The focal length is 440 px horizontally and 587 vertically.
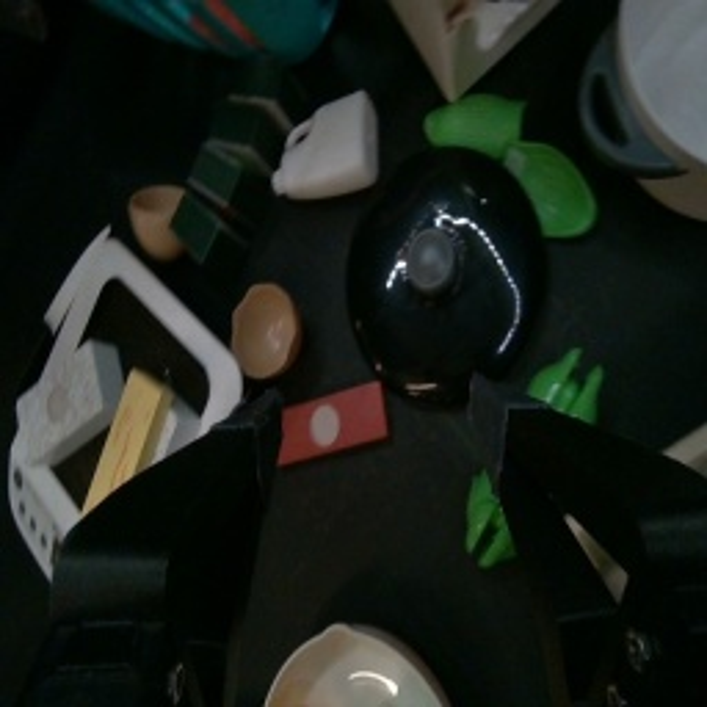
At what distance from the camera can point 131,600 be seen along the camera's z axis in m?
0.070

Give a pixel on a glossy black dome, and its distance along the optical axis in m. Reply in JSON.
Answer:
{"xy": [443, 263], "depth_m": 0.224}

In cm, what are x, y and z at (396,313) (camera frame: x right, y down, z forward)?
(2.3, -1.6, 24.7)

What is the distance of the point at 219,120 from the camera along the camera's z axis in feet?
0.925

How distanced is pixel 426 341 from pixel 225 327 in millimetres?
146

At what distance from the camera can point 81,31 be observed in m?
0.406

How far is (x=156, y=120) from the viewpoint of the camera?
35.6cm

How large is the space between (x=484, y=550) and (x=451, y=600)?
0.038 metres

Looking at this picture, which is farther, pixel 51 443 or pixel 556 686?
pixel 51 443

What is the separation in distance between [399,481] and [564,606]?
0.500ft

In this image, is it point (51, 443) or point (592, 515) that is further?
point (51, 443)

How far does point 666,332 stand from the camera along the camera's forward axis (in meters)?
0.213

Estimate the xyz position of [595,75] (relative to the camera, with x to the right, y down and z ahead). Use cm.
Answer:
(10.8, -9.3, 19.4)

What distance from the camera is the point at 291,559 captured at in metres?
0.269

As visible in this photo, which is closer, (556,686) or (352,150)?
(556,686)

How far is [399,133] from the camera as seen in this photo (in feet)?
0.898

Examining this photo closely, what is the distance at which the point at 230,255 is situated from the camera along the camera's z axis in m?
0.289

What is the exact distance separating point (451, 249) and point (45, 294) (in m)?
0.356
